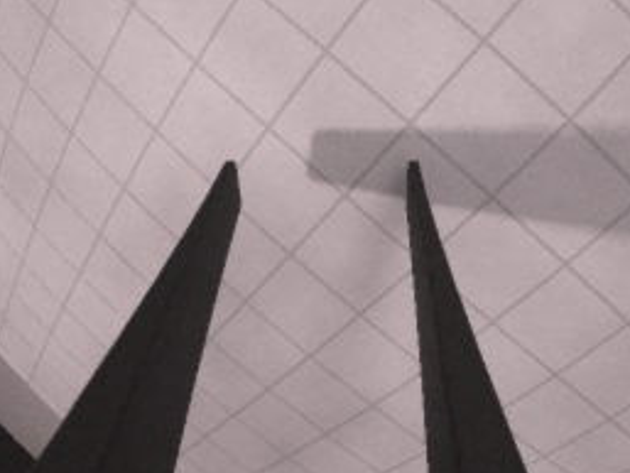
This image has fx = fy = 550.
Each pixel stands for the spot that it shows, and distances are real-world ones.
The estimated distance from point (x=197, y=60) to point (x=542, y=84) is 0.091 m.
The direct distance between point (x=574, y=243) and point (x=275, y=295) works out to 0.090 m.
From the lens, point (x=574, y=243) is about 0.129 m away.
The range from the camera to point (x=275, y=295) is 0.172 m.
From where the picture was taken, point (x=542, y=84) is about 0.114 m away.
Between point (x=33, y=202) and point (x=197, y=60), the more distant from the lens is point (x=33, y=202).
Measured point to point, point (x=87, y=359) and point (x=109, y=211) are 0.090 m apart.
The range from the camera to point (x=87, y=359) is 0.236 m.
